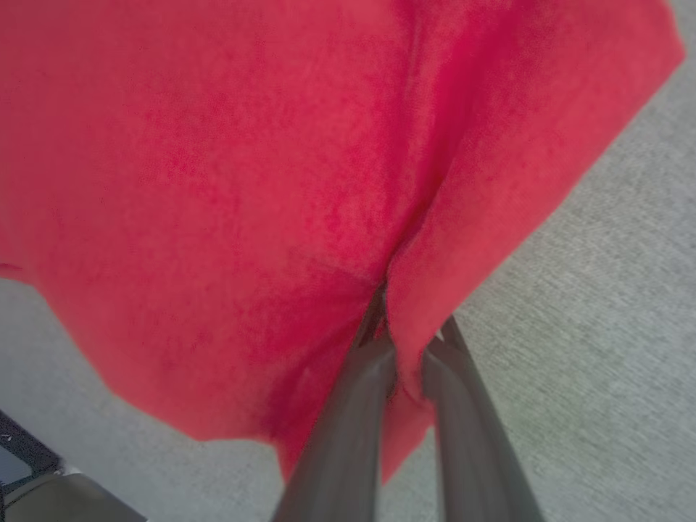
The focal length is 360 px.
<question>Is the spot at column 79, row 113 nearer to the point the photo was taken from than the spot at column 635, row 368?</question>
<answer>no</answer>
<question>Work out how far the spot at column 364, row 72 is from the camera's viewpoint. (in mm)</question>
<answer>~99 mm</answer>
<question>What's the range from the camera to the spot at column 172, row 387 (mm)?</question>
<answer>~116 mm</answer>
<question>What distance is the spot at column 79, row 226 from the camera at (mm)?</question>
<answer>~117 mm</answer>
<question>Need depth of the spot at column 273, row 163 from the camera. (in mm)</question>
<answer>~105 mm</answer>
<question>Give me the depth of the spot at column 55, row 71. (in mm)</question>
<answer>~118 mm</answer>
